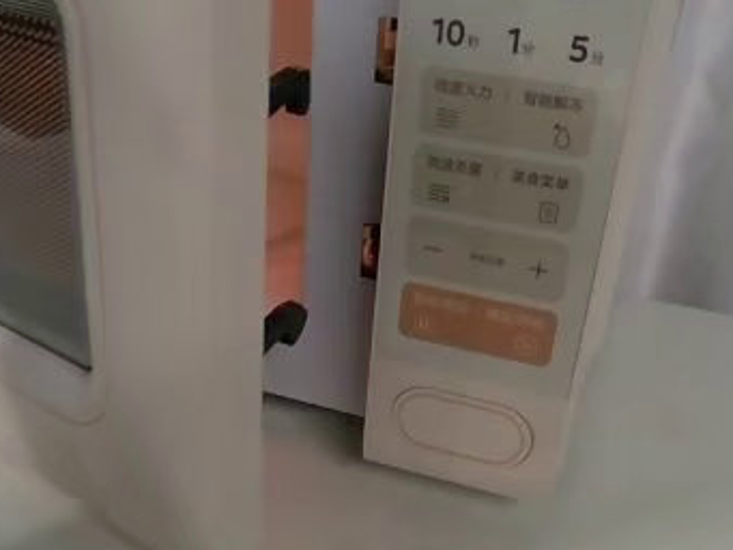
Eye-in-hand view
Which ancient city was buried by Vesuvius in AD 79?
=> Pompeii was buried when Vesuvius erupted in AD 79.
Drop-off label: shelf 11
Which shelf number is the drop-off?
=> Shelf 11.
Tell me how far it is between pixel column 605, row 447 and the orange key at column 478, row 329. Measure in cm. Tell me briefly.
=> Best guess: 13.0 cm.
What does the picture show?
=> It shows a close view of a white microwave with its door ajar and its control panel visible.
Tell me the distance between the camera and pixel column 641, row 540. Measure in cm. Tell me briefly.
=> Somewhere near 34.4 cm.
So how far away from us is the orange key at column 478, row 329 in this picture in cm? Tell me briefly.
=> Roughly 31.7 cm from the viewpoint.
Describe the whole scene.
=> A white microwave with its door partly open sits on a pale surface. Its control panel has grey buttons, an orange button and a rounded button at the bottom. Whitish, fabric-like folds are visible in the background on the right.
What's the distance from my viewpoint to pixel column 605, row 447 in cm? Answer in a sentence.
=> Pixel column 605, row 447 sits about 40.3 cm away.
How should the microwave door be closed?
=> Push it gently until it latches.
